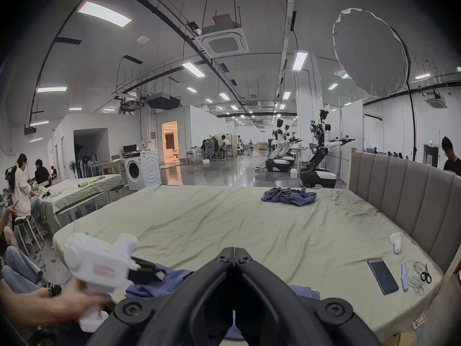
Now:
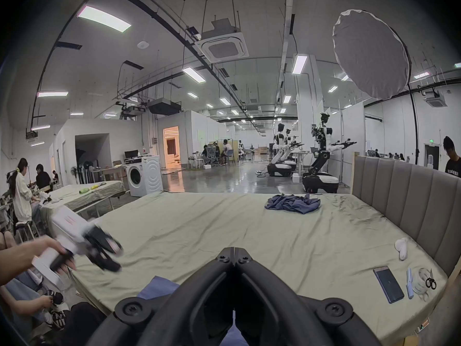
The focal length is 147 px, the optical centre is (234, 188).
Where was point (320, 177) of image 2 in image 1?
[317, 172]
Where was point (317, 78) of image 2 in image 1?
[317, 74]
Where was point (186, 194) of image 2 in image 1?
[184, 186]
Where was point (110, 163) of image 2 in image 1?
[108, 158]
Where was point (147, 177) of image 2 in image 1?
[145, 171]
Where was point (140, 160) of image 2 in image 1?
[138, 154]
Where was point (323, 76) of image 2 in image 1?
[323, 73]
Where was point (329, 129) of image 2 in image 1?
[327, 126]
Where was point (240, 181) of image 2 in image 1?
[239, 176]
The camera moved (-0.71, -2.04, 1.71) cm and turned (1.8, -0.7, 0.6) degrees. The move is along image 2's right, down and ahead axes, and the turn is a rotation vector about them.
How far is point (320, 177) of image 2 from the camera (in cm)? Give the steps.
Match in image 1: (317, 172)
Lens distortion: too large to triangulate
Depth by eye ≈ 237.5 cm
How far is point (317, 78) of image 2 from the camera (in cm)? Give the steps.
Match in image 1: (317, 74)
Lens distortion: too large to triangulate
Depth by eye ≈ 451.2 cm
